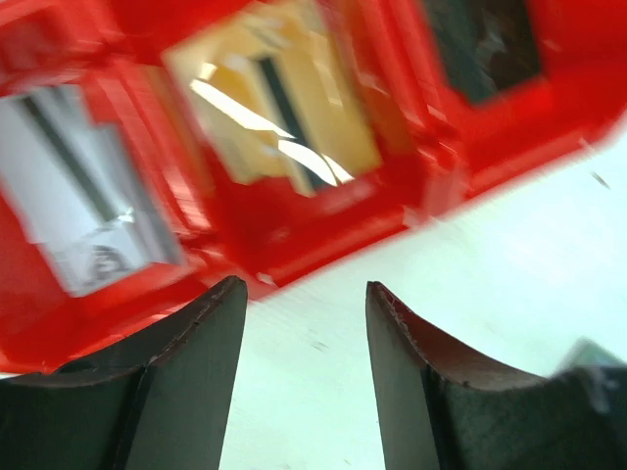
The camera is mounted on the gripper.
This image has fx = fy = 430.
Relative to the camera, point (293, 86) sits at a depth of 25cm.
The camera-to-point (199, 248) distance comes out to 20cm.
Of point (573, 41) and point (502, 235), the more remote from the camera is point (502, 235).
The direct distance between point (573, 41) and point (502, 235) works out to 13cm.
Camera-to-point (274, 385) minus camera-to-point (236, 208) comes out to 4cm.
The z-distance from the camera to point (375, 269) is 30cm.
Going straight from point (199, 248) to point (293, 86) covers 12cm.
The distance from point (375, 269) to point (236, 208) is 11cm.
